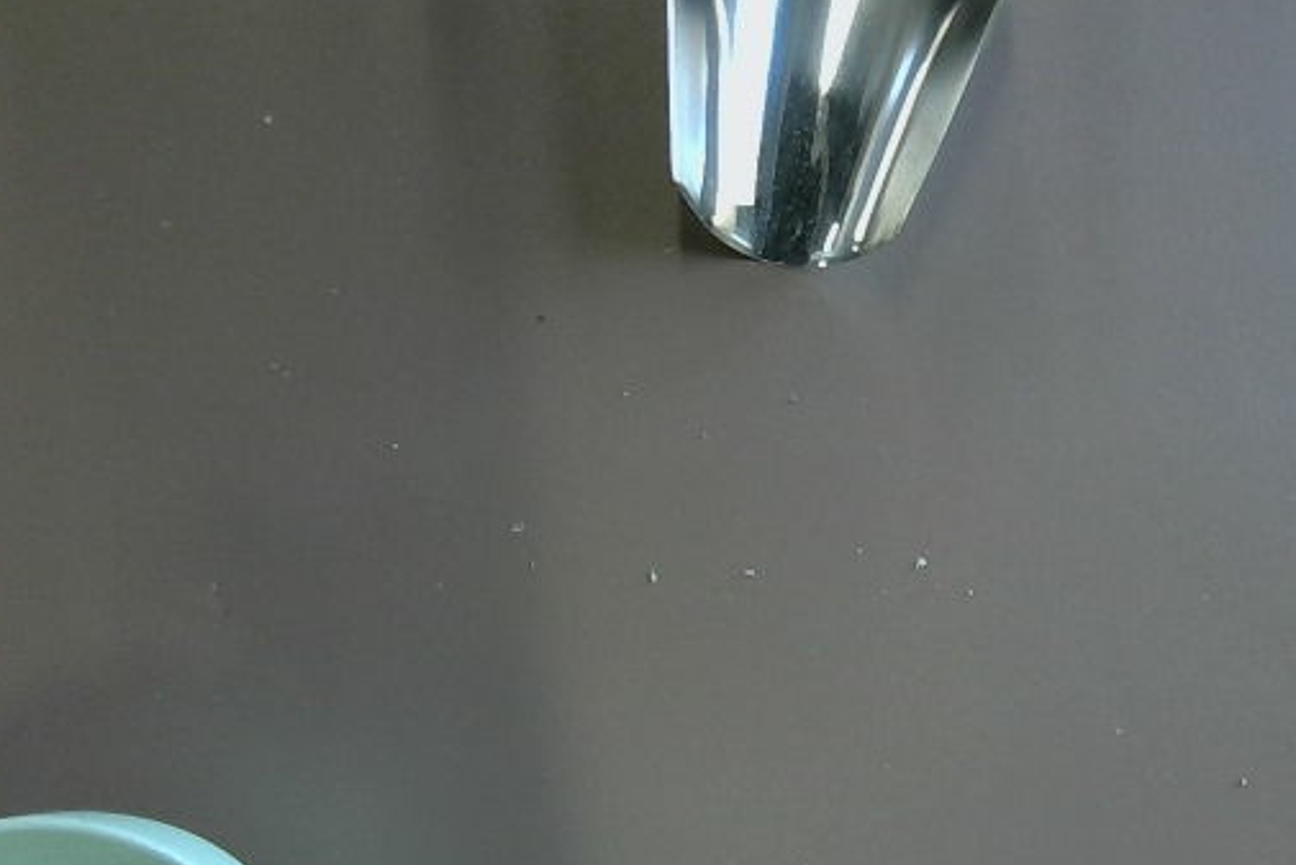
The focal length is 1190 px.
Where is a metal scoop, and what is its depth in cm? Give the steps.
Pixel: (825, 21)
Opposite edges: (671, 85), (963, 85)
Apparent size = 963 − 671 = 292 px
Actual size ≈ 8.2 cm
Distance = focal length × actual size ÷ apparent size = 1190 × 8.2 ÷ 292 = 33.4 cm
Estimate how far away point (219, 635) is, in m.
0.350
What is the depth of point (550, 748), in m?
0.356
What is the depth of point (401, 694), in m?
0.353
